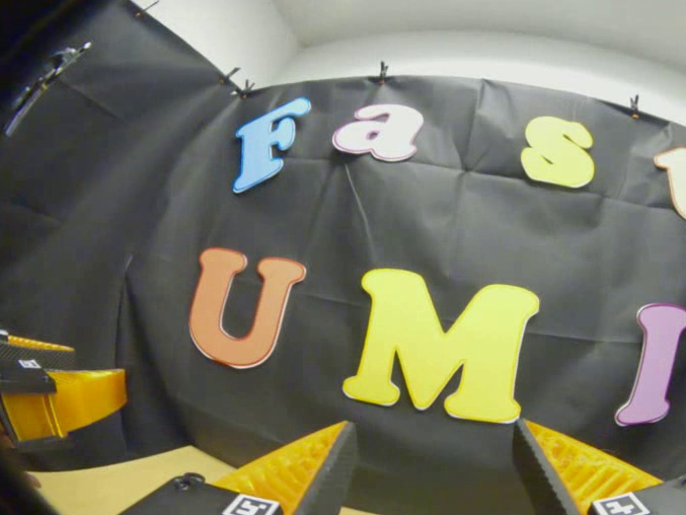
The estimated depth of the spot at 587,220 from the camera is sixty-three centimetres.
The spot at 370,203 is at a depth of seventy-four centimetres.
In this image, the depth of the spot at 365,458 is roughly fifty-four centimetres.
The vector from the spot at 370,203 to the spot at 479,469 has a length of sixty-nine centimetres.
